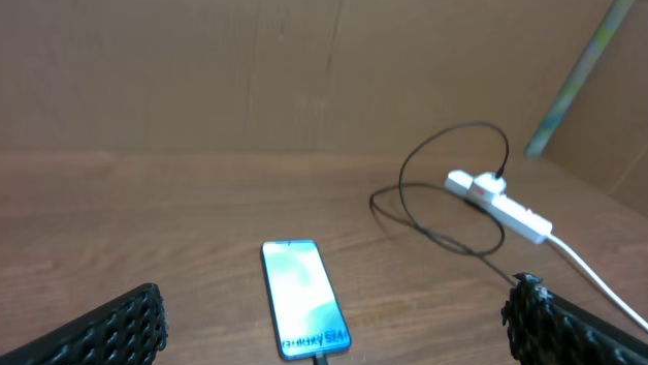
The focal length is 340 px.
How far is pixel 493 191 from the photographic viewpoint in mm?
619

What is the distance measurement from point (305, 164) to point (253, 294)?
326mm

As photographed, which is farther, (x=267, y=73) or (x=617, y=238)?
(x=617, y=238)

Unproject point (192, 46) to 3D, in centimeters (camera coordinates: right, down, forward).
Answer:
(-20.9, -21.7, 53.2)

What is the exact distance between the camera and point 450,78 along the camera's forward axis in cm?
75.1

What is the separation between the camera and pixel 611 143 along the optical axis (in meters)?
0.854

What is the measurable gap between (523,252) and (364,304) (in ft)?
1.080

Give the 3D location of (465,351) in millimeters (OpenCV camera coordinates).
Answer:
(159, 188, 372)

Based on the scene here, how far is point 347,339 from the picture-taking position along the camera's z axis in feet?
1.130

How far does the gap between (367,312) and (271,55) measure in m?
0.444

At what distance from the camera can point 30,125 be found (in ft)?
1.661

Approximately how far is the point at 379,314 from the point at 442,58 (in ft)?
1.846

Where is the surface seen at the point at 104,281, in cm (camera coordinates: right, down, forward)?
(-23.2, 10.5, 35.4)

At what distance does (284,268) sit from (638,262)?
2.159 feet

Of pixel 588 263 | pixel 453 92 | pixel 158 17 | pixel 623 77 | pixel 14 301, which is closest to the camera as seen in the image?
pixel 14 301

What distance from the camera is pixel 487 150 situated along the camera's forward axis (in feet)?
3.025

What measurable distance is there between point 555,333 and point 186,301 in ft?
1.163

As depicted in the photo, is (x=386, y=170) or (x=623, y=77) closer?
(x=386, y=170)

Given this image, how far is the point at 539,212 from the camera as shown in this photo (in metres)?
0.695

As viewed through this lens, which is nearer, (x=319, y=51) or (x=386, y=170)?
(x=319, y=51)

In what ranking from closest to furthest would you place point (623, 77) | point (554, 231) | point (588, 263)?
point (588, 263)
point (554, 231)
point (623, 77)

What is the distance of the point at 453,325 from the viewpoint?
39.9 centimetres

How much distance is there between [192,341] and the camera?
319 mm
